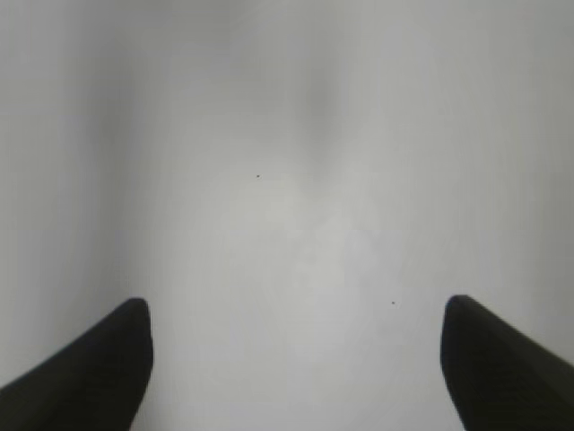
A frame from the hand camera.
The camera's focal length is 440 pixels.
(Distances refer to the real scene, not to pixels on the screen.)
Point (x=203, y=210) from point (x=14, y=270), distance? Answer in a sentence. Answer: That's roughly 120 millimeters.
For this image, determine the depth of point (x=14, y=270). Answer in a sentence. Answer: The depth is 270 millimeters.
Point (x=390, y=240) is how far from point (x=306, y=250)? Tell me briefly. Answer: Estimated: 52 millimeters.
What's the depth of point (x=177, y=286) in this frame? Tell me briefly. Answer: Roughly 275 millimeters from the viewpoint.
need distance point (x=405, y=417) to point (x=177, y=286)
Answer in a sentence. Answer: My estimate is 176 millimeters.
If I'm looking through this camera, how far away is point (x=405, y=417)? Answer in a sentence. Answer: Point (x=405, y=417) sits about 299 millimeters away.
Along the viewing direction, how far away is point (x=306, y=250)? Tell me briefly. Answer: 273 millimeters from the camera.
